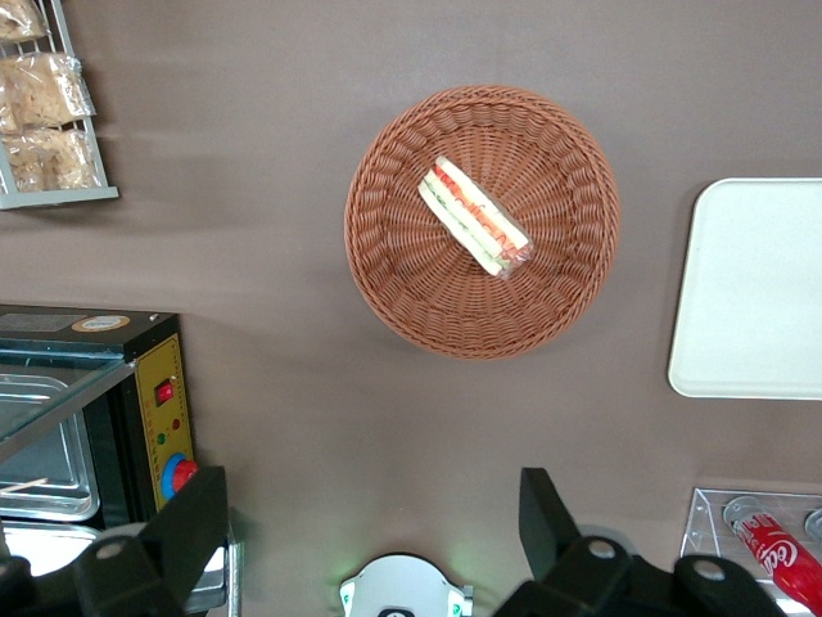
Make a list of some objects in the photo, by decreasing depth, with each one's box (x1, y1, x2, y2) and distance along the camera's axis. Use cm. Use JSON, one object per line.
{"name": "white rectangular tray", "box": [669, 179, 822, 400], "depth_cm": 59.8}
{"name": "red Coca-Cola bottle", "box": [723, 496, 822, 617], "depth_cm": 56.8}
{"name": "black toaster oven", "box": [0, 305, 230, 611], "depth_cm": 56.4}
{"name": "packaged bread", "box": [24, 129, 101, 190], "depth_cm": 55.1}
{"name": "packaged bread", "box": [3, 135, 48, 193], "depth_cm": 54.9}
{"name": "round wicker basket", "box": [345, 86, 619, 359], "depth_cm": 54.8}
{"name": "gray wire rack", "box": [0, 0, 118, 210], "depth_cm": 54.1}
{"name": "packaged bread", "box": [0, 53, 94, 127], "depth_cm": 53.4}

